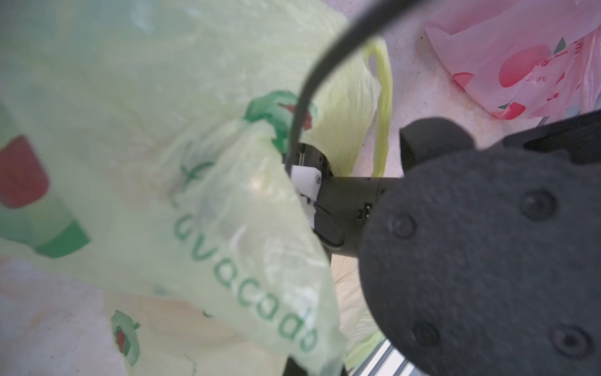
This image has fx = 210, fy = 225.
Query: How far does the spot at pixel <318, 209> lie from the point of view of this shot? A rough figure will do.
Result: 141mm.
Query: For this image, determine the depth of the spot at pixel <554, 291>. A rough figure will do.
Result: 41mm.
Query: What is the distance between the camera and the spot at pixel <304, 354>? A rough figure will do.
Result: 66mm.
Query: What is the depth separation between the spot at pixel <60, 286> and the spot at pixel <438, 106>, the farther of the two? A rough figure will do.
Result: 116mm.
